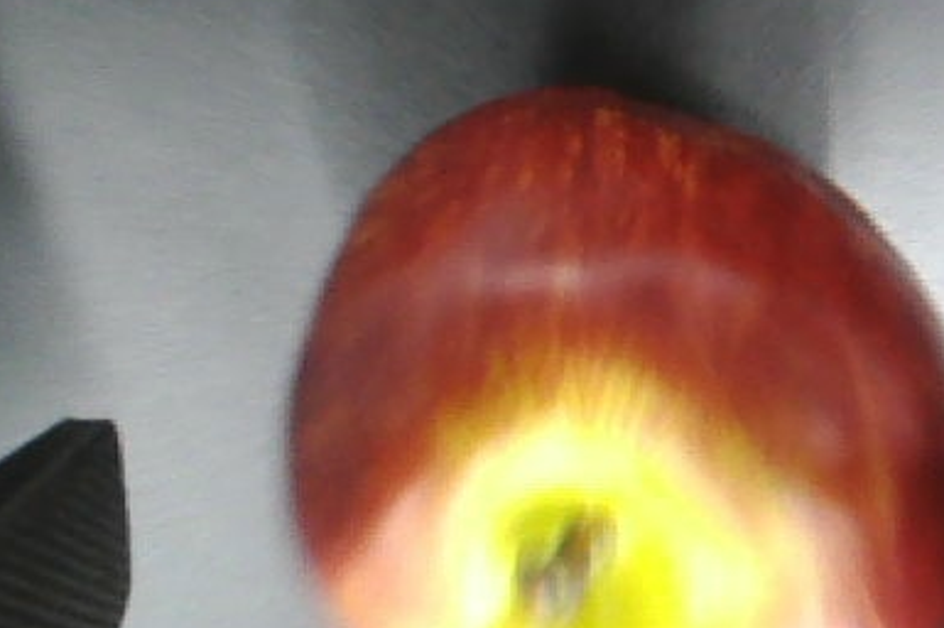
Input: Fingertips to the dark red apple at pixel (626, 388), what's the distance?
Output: roughly 1.0 in
